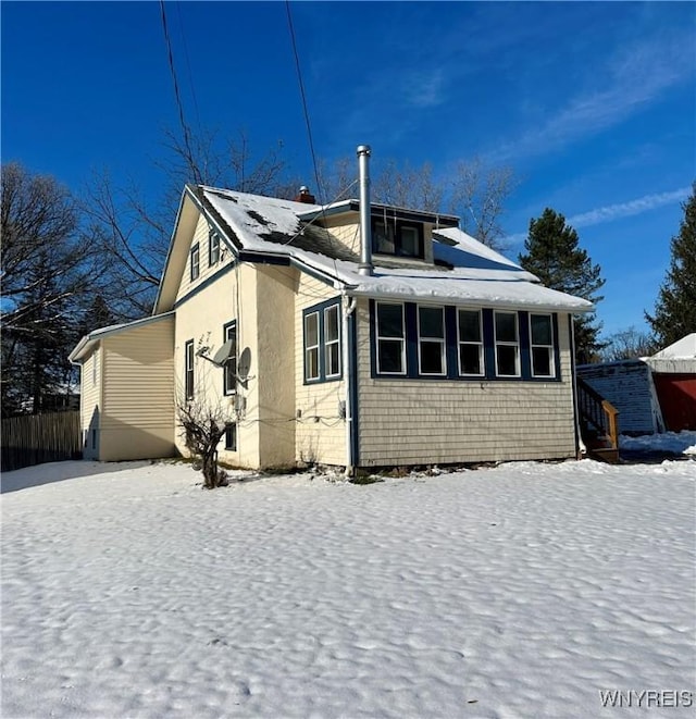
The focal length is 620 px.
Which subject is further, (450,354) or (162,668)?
(450,354)

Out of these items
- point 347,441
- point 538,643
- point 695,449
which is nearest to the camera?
point 538,643

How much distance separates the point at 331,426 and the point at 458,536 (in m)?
4.98

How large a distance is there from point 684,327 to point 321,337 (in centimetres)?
2826

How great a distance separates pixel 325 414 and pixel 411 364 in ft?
6.06

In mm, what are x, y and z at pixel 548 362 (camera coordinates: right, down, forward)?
(4183, 68, 12961)

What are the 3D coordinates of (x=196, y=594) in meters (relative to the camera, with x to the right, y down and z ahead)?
(-1.25, 1.94, 5.14)

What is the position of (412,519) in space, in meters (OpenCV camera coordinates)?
(0.80, 1.98, 7.71)

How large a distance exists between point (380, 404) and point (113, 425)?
9.25 m

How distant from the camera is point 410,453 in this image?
448 inches

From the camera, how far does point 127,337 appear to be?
1753 cm

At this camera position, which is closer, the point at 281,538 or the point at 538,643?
the point at 538,643

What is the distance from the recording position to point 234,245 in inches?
494

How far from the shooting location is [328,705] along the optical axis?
3180 millimetres

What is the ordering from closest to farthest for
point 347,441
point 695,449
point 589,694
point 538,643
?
point 589,694 → point 538,643 → point 347,441 → point 695,449

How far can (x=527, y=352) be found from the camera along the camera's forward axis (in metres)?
12.7

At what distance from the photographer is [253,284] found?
496 inches

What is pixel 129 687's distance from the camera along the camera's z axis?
3479mm

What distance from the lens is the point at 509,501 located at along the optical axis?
8.62m

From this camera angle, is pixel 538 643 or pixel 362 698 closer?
pixel 362 698

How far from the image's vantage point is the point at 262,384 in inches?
486

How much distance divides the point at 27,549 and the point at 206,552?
86.6 inches

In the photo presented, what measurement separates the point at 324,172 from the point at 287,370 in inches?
880
